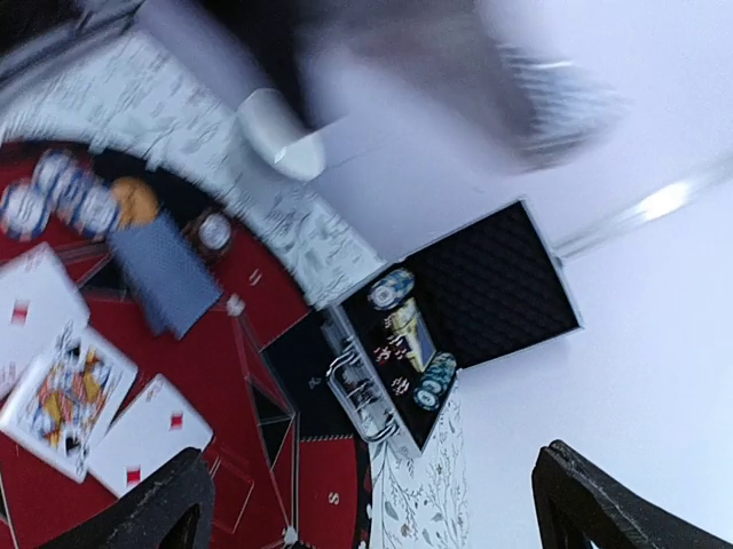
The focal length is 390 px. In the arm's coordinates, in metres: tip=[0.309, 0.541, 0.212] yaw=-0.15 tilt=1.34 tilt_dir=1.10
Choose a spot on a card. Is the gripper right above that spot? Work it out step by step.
Card: pixel (158, 426)
Spot straight below the gripper: (123, 491)
Error right in the image ~ 0.014 m
Error up in the image ~ 0.051 m
Image right, in the arm's axes = (cos(yaw), sin(yaw)) = (cos(-0.15), sin(-0.15)) = (0.989, -0.149)
Image up, in the arm's axes = (-sin(yaw), cos(yaw)) = (0.149, 0.989)
Move = error right * image right + error up * image up = 0.014 * (0.989, -0.149) + 0.051 * (0.149, 0.989) = (0.021, 0.048) m
Target = tip + move = (0.309, 0.541) + (0.021, 0.048) = (0.330, 0.589) m
Length of the move = sqrt(0.021**2 + 0.048**2) = 0.052 m
Lined up (within 0.02 m)? 0.052 >= 0.02, so no
